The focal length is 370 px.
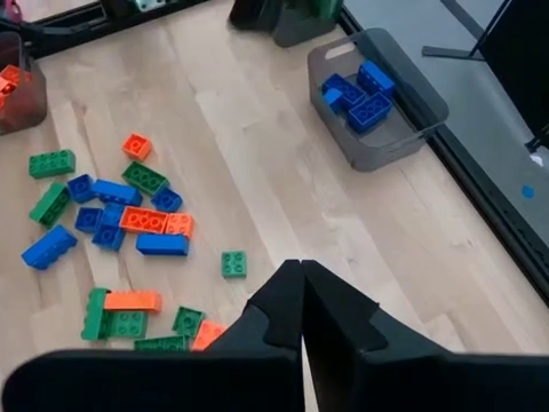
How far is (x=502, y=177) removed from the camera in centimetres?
146.8

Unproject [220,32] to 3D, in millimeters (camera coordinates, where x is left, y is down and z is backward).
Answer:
(102, -324, -693)

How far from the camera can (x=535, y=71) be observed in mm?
1439

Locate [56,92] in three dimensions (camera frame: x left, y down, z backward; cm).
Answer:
(38.4, -20.0, -64.4)

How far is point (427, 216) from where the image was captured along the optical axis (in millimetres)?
533

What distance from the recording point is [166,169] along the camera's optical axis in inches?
22.62

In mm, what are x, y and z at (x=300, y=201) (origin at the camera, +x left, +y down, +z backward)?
(-37, -6, -548)

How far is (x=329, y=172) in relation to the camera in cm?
56.7

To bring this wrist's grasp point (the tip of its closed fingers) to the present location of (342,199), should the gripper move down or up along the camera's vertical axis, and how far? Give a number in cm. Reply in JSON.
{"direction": "up", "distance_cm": 2.8}

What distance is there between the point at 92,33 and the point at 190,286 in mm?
519

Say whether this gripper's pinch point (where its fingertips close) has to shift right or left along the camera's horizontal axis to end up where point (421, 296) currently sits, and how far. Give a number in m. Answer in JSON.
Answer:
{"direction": "right", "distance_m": 0.184}

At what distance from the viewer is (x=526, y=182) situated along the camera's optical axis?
1.46 m

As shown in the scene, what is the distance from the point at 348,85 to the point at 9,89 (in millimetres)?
545

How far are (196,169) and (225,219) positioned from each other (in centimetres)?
9.6

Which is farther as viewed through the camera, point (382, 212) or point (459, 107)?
point (459, 107)

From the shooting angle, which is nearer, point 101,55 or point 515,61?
point 101,55

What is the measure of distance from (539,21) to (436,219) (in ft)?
4.33

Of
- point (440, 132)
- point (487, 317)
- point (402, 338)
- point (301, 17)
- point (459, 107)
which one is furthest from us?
point (459, 107)

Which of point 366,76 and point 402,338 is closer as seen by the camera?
point 402,338

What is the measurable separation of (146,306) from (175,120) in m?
0.31

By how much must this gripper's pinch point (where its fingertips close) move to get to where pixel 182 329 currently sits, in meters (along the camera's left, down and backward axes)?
(0.126, 0.136, -0.357)

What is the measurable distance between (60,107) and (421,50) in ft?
5.39

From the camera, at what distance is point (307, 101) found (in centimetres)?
62.3

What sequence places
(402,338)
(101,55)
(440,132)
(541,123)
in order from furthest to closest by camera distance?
(541,123) > (101,55) > (440,132) > (402,338)

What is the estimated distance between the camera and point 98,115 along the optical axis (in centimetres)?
62.2

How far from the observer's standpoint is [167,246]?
0.49m

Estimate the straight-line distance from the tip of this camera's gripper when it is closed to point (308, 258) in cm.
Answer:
40.9
